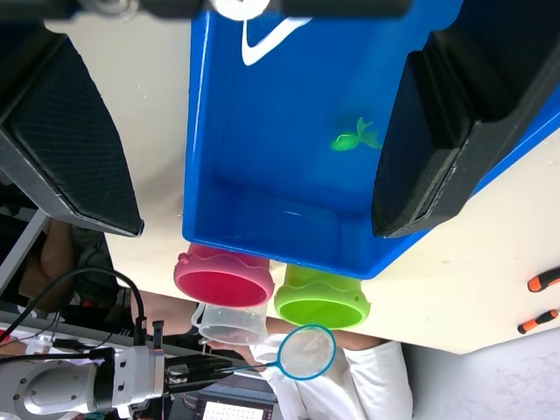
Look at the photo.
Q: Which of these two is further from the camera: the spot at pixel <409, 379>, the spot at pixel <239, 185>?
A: Given the spot at pixel <409, 379> and the spot at pixel <239, 185>, the farther one from the lens is the spot at pixel <409, 379>.
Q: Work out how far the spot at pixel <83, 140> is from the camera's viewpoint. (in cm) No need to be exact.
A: Measured from the camera, the spot at pixel <83, 140> is 7cm away.
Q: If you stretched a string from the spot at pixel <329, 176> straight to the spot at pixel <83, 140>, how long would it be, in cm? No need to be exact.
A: The segment joining the spot at pixel <329, 176> and the spot at pixel <83, 140> has a length of 27cm.
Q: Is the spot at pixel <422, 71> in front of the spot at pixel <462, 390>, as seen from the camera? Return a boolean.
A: True
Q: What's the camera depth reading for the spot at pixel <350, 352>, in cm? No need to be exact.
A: The estimated depth of the spot at pixel <350, 352> from the camera is 84cm.
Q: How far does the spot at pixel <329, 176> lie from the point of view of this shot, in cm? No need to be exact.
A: The picture puts the spot at pixel <329, 176> at a depth of 33cm.
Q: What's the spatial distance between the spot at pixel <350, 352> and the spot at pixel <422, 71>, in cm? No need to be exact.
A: The vector from the spot at pixel <350, 352> to the spot at pixel <422, 71> has a length of 87cm.
